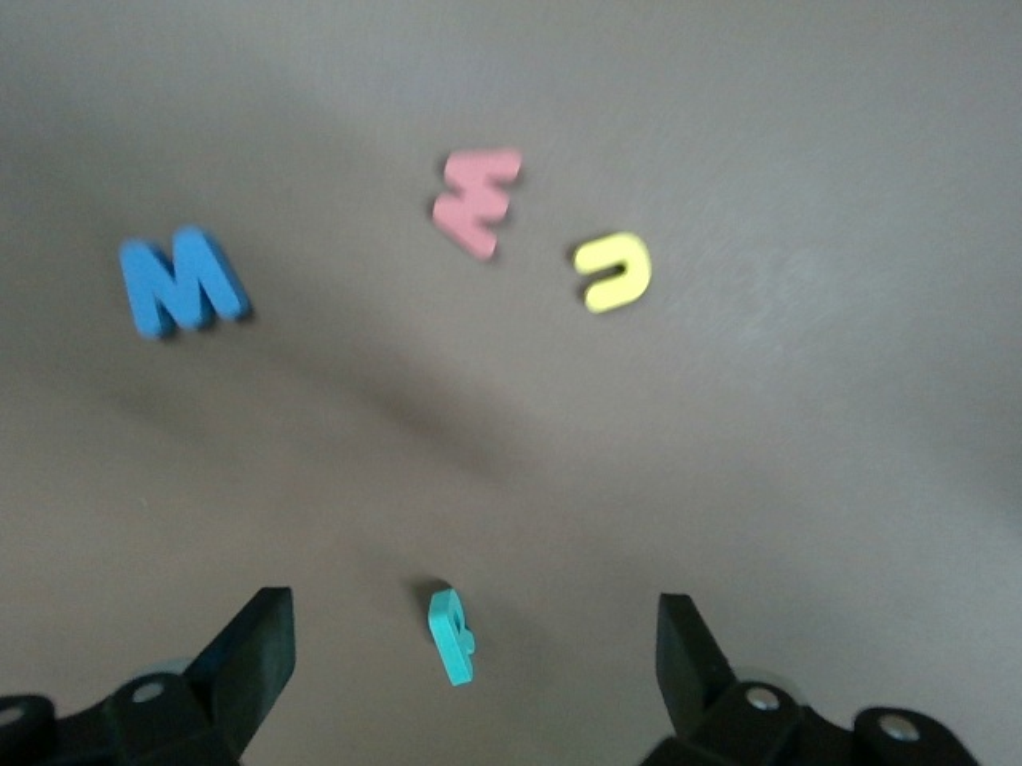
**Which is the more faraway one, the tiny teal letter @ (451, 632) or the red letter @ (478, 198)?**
the tiny teal letter

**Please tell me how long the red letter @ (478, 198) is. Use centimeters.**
3 centimeters

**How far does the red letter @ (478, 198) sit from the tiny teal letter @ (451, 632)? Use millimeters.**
162 millimeters

